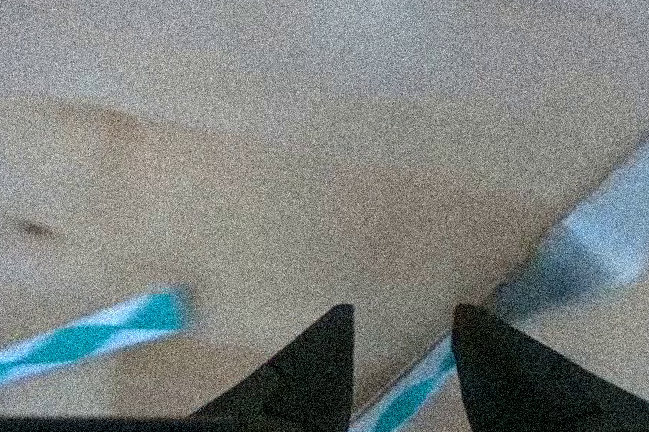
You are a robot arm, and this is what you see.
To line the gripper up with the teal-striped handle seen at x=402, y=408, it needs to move 1 mm to the left.
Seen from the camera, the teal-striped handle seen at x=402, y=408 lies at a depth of 121 mm.
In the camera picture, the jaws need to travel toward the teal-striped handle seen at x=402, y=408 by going down.
